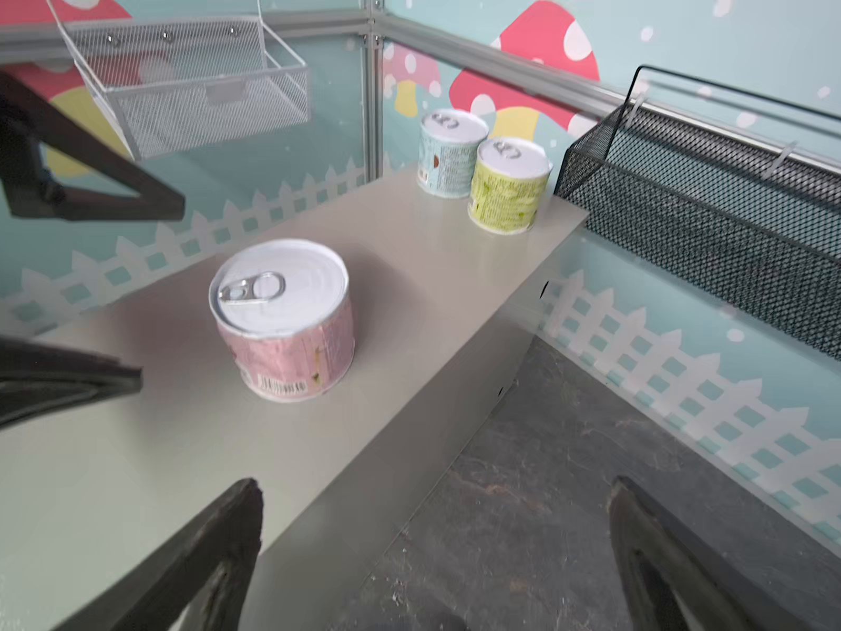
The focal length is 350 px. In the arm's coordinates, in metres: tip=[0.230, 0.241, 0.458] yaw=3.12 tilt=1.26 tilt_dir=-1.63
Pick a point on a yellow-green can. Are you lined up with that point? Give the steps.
Yellow-green can: at (514, 167)
Where the gripper would land if it went straight down: (404, 583)
Offset right in the picture ≈ 0.086 m
Offset up in the picture ≈ 0.288 m
Picture right, in the arm's axes = (cos(yaw), sin(yaw)) = (cos(3.12), sin(3.12)) = (-1.000, 0.022)
Picture up, in the arm's axes = (-sin(yaw), cos(yaw)) = (-0.022, -1.000)
Move = offset right × picture right + offset up × picture up = 0.086 × (-1.000, 0.022) + 0.288 × (-0.022, -1.000) = (-0.092, -0.286) m
New position = tip + move = (0.230, 0.241) + (-0.092, -0.286) = (0.138, -0.045) m
Distance to move = √((-0.092)² + (-0.286)²) = 0.300 m
Lined up (within 0.02 m)? 0.300 ≥ 0.02, so no
